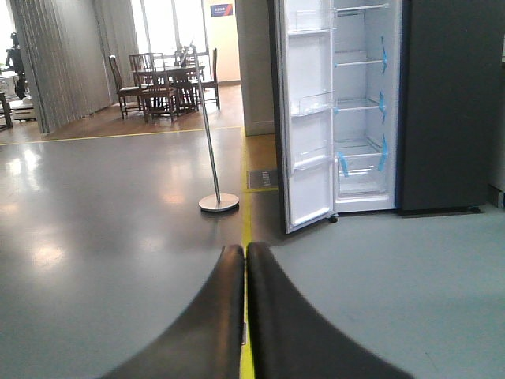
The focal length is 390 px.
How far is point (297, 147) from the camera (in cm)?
195.5
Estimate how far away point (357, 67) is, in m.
2.516
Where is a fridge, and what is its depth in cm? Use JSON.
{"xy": [351, 88], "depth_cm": 255.9}
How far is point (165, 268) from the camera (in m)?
1.926
